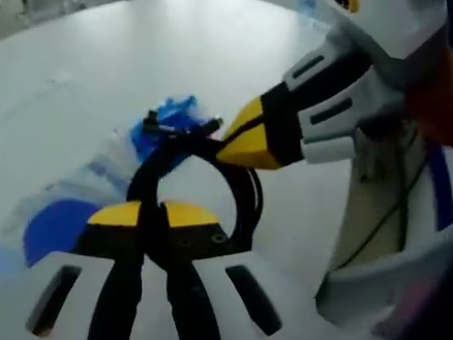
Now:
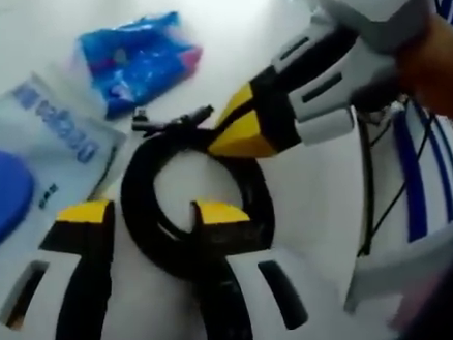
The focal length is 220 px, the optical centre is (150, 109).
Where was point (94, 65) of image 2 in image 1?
[140, 147]
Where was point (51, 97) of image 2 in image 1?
[115, 170]
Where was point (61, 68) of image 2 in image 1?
[118, 147]
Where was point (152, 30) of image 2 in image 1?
[177, 113]
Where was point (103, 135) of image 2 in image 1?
hidden
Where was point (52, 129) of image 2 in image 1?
[118, 190]
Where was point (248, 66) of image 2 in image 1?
hidden
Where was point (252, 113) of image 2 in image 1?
moved
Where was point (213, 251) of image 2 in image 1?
on the gripper
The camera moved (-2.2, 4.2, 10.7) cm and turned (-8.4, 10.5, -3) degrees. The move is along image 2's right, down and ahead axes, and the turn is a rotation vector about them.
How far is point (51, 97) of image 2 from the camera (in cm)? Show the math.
Same point in image 1: (115, 170)
Lens distortion: too large to triangulate
Estimated depth ≈ 14.5 cm
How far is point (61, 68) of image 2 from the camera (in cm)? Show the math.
Same point in image 1: (118, 147)
Lens distortion: too large to triangulate
Estimated depth ≈ 20.0 cm
